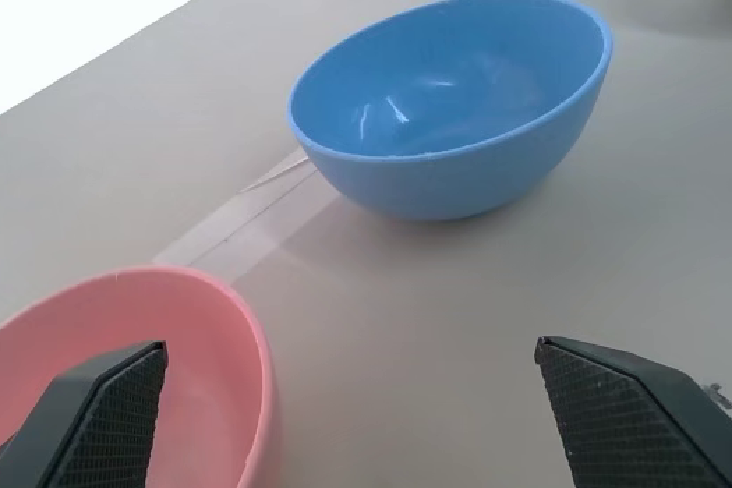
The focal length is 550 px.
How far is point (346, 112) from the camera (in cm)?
29.6
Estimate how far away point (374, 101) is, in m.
0.31
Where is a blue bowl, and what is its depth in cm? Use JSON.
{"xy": [456, 98], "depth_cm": 30.0}
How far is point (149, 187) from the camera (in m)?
0.39
